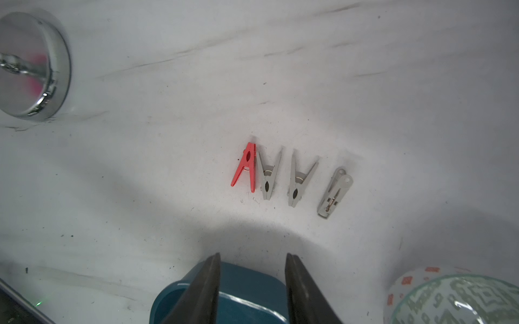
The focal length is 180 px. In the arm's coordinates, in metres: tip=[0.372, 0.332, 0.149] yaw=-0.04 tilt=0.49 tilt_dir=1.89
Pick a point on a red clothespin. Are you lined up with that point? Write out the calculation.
Red clothespin: pixel (247, 163)
Spot straight below the gripper: (274, 205)
Error right in the image ~ -0.032 m
Error up in the image ~ 0.048 m
Image right, in the arm's axes = (cos(yaw), sin(yaw)) = (cos(-0.04), sin(-0.04)) = (0.999, -0.040)
Image up, in the arm's axes = (-sin(yaw), cos(yaw)) = (0.040, 0.999)
Move = error right * image right + error up * image up = -0.032 * (0.999, -0.040) + 0.048 * (0.040, 0.999) = (-0.030, 0.049) m
Goal = tip + move = (0.372, 0.332) + (-0.030, 0.049) = (0.342, 0.381) m
Length of the move = sqrt((-0.030)**2 + 0.049**2) = 0.057 m
Lined up (within 0.02 m)? 0.057 >= 0.02, so no
